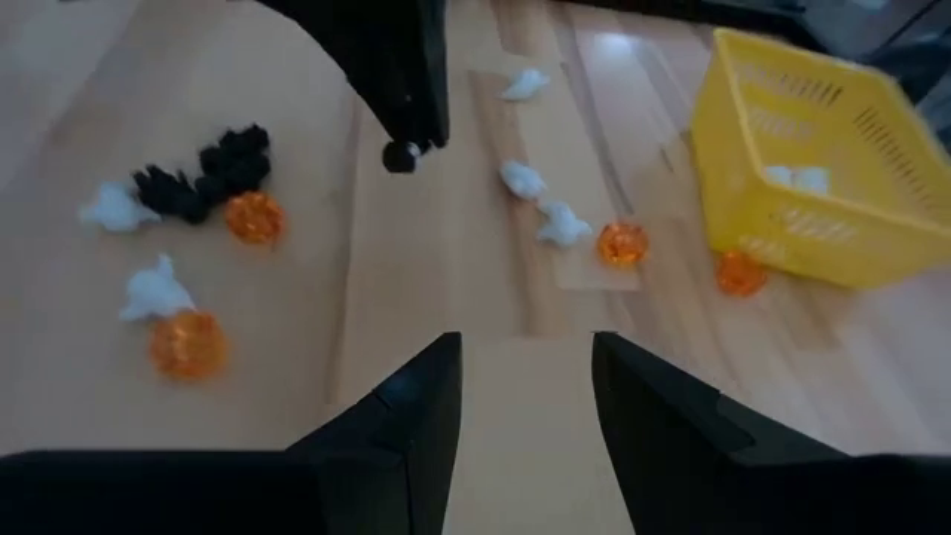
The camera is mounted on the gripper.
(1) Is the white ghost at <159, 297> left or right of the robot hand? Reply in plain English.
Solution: Left, no doubt.
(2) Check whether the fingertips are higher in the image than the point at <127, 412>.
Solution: Yes.
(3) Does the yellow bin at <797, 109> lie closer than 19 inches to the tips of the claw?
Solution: yes
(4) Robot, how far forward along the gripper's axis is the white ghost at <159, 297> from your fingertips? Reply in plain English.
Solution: 2.3 inches along the approach axis.
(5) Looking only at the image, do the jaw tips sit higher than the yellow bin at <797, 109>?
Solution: No.
